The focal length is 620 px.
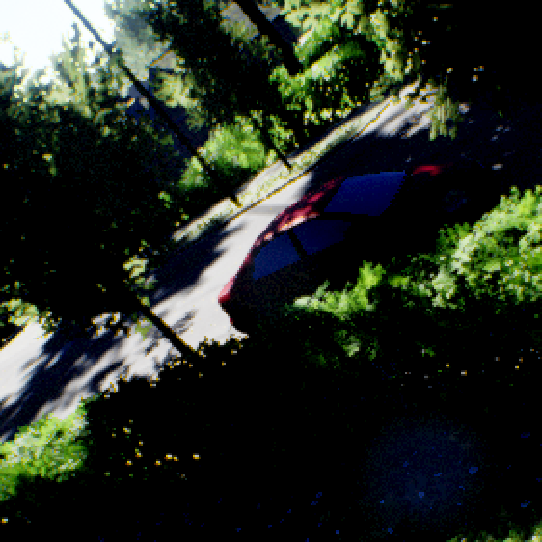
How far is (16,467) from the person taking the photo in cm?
922

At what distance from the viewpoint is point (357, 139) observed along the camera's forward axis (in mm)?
18511

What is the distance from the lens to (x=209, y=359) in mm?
7054

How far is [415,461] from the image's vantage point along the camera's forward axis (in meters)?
5.90

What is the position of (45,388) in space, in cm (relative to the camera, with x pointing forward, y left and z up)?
(2086, 726, -401)

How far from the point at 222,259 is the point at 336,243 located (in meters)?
9.43

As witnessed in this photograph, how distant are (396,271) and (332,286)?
3.97 meters

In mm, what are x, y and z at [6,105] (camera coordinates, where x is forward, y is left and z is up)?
(9849, 3711, 2279)

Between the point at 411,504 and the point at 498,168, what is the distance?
683cm

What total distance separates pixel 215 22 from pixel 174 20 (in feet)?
3.80

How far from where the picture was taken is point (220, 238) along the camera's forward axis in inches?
818

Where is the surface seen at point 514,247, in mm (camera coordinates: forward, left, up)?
(4876, -1985, 171)

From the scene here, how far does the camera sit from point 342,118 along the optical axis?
21807 mm

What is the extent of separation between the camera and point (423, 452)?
218 inches

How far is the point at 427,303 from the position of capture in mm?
4813

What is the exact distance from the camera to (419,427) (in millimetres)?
5896
